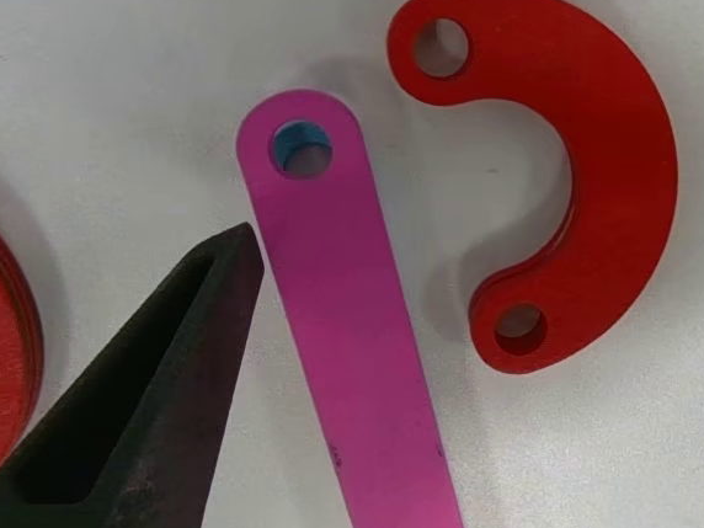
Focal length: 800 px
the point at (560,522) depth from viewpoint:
0.161 m.
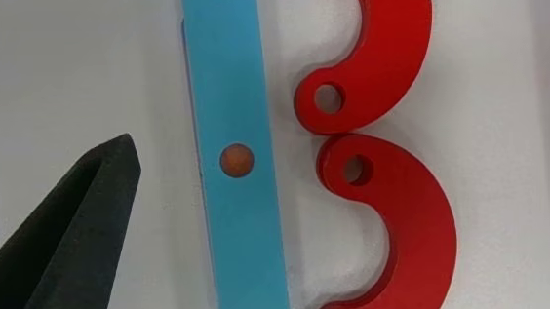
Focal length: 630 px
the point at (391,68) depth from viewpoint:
0.187 m.
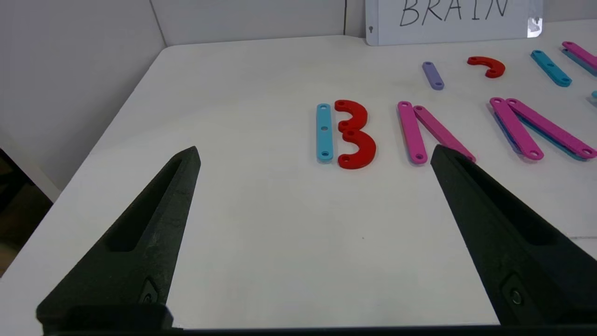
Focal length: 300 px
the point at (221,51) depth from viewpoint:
0.612 m.
